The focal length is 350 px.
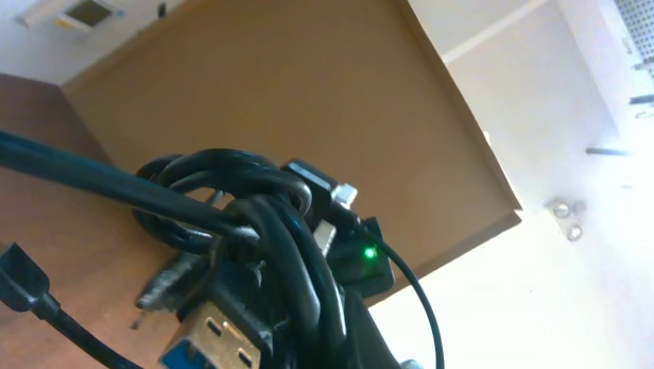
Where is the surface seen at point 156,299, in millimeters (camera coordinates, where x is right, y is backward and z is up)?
(-91, -183, -61)

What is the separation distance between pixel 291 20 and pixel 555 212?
247.4 cm

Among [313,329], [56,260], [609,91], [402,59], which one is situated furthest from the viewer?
[609,91]

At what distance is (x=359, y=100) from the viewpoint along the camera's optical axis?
83.0cm

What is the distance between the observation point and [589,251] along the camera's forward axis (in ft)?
8.228

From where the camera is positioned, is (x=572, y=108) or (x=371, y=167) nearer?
(x=371, y=167)

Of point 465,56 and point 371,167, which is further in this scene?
point 465,56

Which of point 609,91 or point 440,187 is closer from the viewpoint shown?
point 440,187

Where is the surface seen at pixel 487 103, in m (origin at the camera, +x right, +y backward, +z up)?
(1.101, -2.342, 0.553)

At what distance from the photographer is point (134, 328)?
61.2 cm

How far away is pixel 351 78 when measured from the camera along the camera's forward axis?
0.825m

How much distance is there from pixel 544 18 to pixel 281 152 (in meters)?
2.315

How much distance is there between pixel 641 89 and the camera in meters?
1.925

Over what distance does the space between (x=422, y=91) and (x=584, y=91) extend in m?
2.159

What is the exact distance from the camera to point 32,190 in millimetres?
583

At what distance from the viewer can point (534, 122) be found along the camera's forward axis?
235.7cm

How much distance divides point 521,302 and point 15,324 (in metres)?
2.955

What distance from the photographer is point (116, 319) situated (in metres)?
0.588

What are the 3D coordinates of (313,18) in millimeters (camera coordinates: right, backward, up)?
(-32, -815, 392)

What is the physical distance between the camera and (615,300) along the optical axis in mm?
2541

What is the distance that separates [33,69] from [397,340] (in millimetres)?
2624

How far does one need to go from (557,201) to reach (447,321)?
3.939 ft

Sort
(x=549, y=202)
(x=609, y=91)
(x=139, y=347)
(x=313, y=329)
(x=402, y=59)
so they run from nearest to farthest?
(x=313, y=329), (x=139, y=347), (x=402, y=59), (x=609, y=91), (x=549, y=202)
